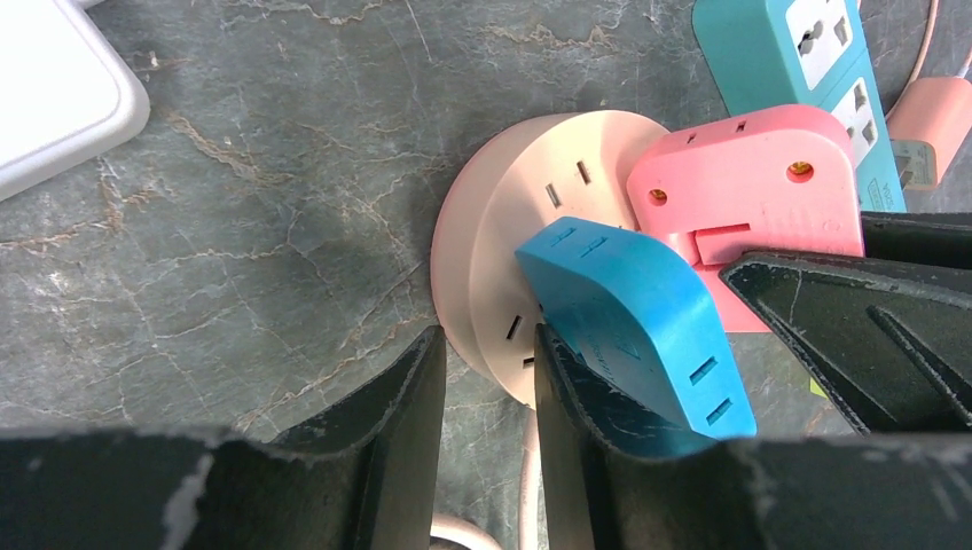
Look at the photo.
### how far ahead along the gripper direction is the pink plastic plug at (x=741, y=183)
2.0 cm more.

### Still short of the teal power strip at (x=784, y=46) after the jaws advance 5 cm straight ahead?
yes

### gripper has to go right for the pink plastic plug at (x=741, y=183)?
yes

### The blue plastic plug at (x=622, y=295): nearer than 8 cm to the end effector's fingertips?
yes

### What about the white power strip at (x=72, y=92), within 20 cm of the jaw tips?
yes

### Give me the side offset to the teal power strip at (x=784, y=46), measured from the fingertips.
Looks like 10.8 cm to the right.

